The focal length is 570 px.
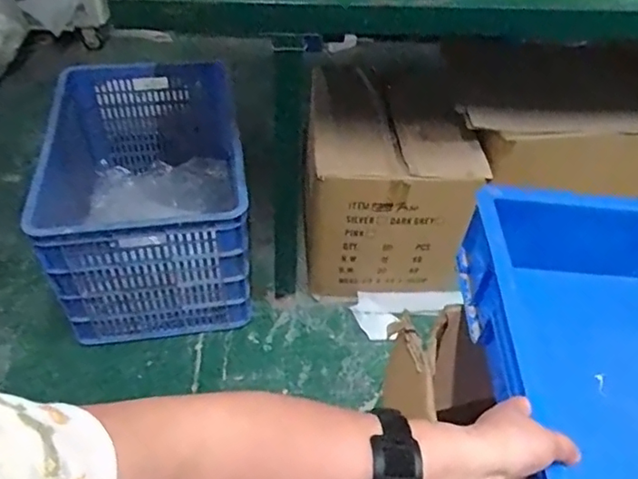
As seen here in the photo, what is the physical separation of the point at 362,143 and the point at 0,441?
1103mm

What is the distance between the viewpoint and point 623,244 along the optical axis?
2.351ft

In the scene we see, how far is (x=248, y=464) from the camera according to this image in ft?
1.169

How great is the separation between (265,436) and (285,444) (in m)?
0.014

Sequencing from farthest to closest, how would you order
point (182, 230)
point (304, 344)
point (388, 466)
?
point (304, 344), point (182, 230), point (388, 466)

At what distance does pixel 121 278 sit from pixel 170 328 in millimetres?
201

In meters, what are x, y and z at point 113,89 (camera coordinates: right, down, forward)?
(-0.550, -0.402, 1.535)

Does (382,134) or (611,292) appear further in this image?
(382,134)

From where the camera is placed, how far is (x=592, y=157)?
1282 millimetres

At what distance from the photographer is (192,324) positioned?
1.344 meters

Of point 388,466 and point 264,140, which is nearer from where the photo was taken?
point 388,466

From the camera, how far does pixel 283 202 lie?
4.704 ft

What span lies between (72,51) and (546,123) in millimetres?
1953

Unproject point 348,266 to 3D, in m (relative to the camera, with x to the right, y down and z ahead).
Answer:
(0.071, 0.065, 1.385)

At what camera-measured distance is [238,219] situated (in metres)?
1.147

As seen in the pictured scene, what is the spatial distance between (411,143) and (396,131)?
0.046 metres

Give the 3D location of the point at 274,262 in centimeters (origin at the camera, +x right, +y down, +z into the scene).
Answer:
(-11.8, 6.1, 151.3)

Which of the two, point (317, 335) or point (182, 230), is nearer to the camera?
point (182, 230)

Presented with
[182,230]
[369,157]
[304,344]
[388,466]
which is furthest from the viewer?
[304,344]

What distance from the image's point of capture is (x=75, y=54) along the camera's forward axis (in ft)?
7.798

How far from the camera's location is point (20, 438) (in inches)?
9.63

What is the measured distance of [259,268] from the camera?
1.518m

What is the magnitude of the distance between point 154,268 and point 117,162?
0.652m
